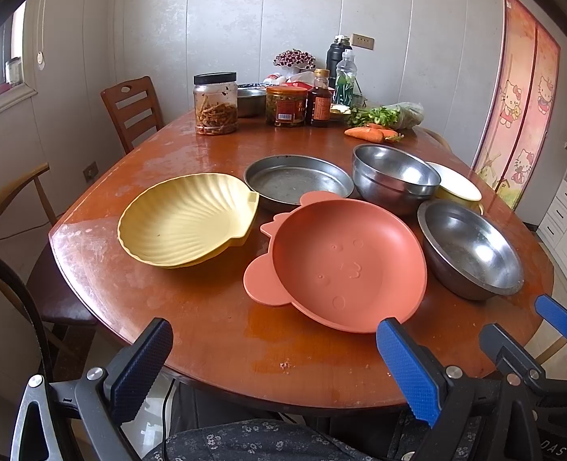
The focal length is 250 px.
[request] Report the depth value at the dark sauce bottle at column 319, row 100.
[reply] about 54.0 centimeters
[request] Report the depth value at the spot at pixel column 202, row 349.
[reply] about 15.2 centimeters
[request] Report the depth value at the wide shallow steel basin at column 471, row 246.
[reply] about 25.0 centimeters
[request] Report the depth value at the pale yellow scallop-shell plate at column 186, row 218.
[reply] about 25.8 centimeters
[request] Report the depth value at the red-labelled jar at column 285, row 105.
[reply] about 53.3 centimeters
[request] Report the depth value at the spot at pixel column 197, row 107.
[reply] about 47.0 centimeters
